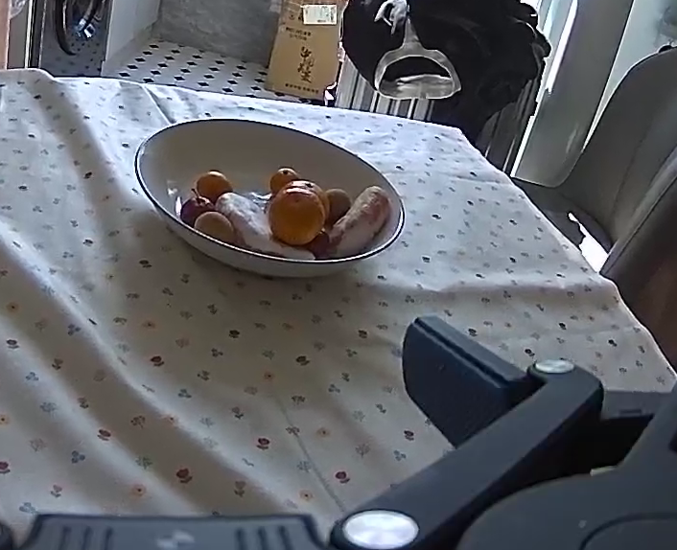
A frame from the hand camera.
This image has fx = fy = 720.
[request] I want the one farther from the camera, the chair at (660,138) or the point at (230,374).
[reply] the chair at (660,138)
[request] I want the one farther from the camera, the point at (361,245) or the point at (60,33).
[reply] the point at (60,33)
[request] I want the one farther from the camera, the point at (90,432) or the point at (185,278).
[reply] the point at (185,278)
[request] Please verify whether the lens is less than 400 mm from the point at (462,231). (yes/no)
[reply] no
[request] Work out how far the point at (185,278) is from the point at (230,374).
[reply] 88 mm
